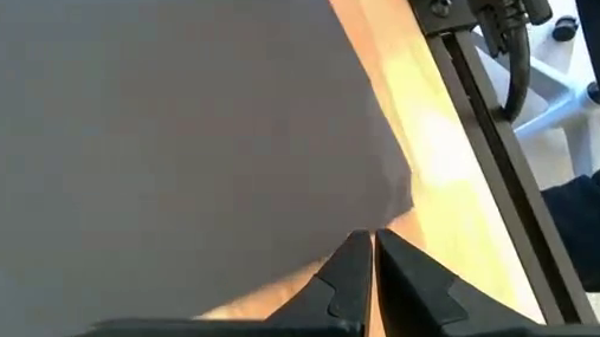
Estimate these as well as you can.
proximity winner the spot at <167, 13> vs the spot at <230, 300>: the spot at <230, 300>
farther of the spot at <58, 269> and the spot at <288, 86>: the spot at <288, 86>
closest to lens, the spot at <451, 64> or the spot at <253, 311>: the spot at <253, 311>
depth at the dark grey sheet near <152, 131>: 0.125 meters
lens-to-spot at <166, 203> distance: 0.120 meters
